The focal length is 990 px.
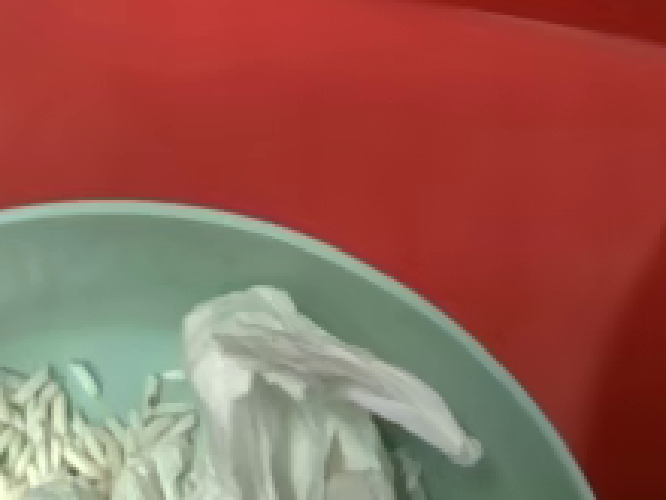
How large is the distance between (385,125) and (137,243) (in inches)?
2.46

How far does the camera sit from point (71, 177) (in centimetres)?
15.0

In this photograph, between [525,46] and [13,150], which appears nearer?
[13,150]

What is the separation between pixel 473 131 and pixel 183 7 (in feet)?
0.171

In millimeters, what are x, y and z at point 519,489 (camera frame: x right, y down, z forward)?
(22, 28, 118)

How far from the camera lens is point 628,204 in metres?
0.171

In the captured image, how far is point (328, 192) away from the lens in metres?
0.159

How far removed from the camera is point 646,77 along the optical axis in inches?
6.86

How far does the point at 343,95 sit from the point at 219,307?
0.055 m

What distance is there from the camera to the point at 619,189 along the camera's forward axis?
0.171m

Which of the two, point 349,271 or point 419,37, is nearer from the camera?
point 349,271

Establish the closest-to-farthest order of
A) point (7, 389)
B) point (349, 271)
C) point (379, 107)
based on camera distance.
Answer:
1. point (349, 271)
2. point (7, 389)
3. point (379, 107)

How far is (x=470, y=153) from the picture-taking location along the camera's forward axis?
16.6 centimetres

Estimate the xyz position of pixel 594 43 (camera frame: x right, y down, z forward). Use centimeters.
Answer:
(4.5, -3.6, 17.3)

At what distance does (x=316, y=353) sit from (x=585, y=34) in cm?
8.7

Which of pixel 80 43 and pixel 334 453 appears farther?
pixel 80 43

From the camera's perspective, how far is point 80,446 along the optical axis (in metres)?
0.140

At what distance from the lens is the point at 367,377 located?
11.6cm

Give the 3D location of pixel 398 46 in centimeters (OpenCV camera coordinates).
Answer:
(1.1, -3.4, 16.5)

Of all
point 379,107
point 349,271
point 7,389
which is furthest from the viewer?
point 379,107

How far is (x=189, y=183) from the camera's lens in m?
0.154

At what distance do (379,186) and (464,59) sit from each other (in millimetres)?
27

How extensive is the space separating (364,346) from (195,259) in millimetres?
22
